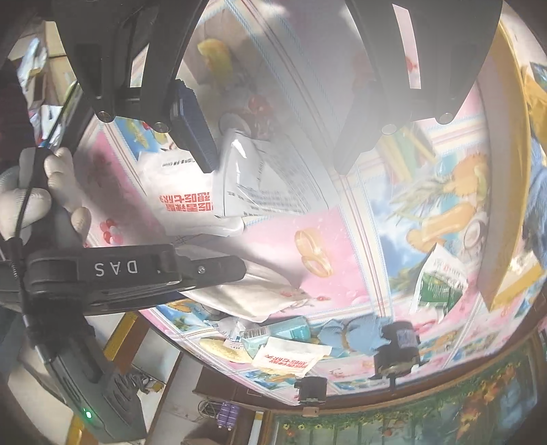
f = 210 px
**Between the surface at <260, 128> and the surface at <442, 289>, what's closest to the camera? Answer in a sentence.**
Between the surface at <260, 128> and the surface at <442, 289>, the one closer to the camera is the surface at <260, 128>.

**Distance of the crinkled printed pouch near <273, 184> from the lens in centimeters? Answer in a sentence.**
The camera sees the crinkled printed pouch near <273, 184> at a depth of 12.2 cm.

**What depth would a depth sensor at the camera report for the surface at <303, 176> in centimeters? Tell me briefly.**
The surface at <303, 176> sits 12.4 cm from the camera.

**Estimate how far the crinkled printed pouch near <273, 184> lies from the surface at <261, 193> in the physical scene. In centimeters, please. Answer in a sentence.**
Measured in 3D, the distance from the surface at <261, 193> to the crinkled printed pouch near <273, 184> is 0.9 cm.

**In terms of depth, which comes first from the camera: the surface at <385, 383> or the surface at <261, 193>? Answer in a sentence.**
Comparing the surface at <385, 383> with the surface at <261, 193>, the nearer to the camera is the surface at <261, 193>.

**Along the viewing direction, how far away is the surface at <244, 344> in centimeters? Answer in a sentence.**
The surface at <244, 344> lies at roughly 19.9 cm from the camera.

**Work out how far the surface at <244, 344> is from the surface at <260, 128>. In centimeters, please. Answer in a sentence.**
The direct distance between the surface at <244, 344> and the surface at <260, 128> works out to 20.7 cm.

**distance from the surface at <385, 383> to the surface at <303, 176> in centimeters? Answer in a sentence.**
The distance from the surface at <385, 383> to the surface at <303, 176> is 57.0 cm.

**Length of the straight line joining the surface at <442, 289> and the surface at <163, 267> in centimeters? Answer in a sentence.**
The estimated distance from the surface at <163, 267> to the surface at <442, 289> is 21.6 cm.

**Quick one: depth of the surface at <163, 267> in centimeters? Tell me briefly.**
The surface at <163, 267> sits 8.3 cm from the camera.

